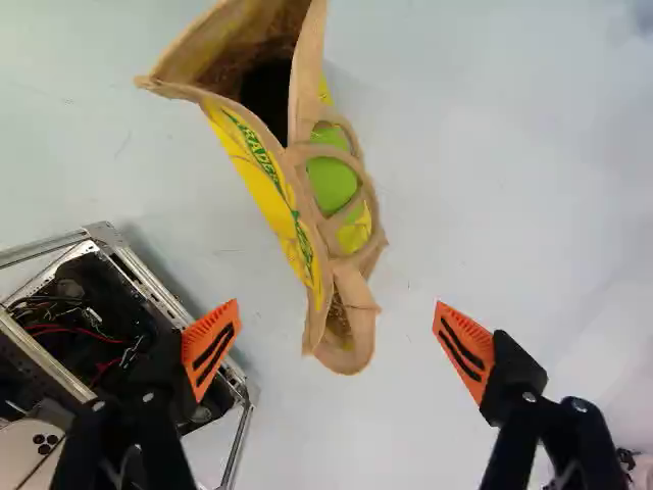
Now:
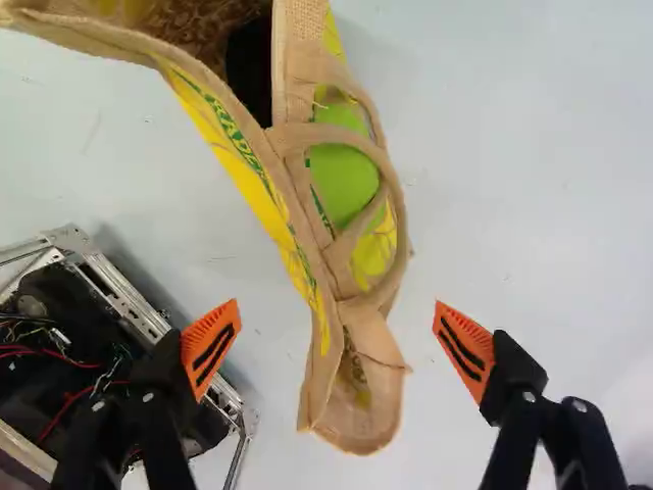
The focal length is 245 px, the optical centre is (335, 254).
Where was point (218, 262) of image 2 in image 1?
[226, 254]
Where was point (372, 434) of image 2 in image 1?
[355, 363]
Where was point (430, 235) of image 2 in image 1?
[400, 228]
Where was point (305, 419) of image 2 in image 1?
[307, 346]
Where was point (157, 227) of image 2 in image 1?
[174, 224]
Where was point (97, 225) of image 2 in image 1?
[123, 222]
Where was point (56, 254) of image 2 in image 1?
[91, 245]
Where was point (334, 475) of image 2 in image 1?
[326, 451]
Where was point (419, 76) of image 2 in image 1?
[387, 105]
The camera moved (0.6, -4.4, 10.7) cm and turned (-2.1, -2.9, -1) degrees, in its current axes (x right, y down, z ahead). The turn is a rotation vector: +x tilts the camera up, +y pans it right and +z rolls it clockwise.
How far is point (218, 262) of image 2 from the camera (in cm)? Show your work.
In image 1: (226, 254)
Lens distortion: small
Corrected for the turn = (226, 254) rotated by (2.1, 2.9, 1) degrees = (241, 243)
Shift in x = 241 - 218 = 23 px
Pixels from centre = 241 - 335 = -94 px
Depth = (focal length * move right - pixels from centre * move ahead) / shift = (245 * 0.6 - (-94) * 10.7) / 23 = (147 - (-1005.8)) / 23 = 1152.8 / 23 = 50.1 cm
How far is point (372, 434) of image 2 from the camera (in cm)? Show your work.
In image 1: (355, 363)
Lens distortion: small
Corrected for the turn = (355, 363) rotated by (2.1, 2.9, 1) degrees = (365, 353)
Shift in y = 353 - 434 = -81 px
Pixels from centre = 353 - 254 = 99 px
Depth = (focal length * move down - pixels from centre * move ahead) / shift = (245 * (-4.4) - 99 * 10.7) / (-81) = (-1078 - 1059.3) / (-81) = -2137.3 / (-81) = 26.4 cm
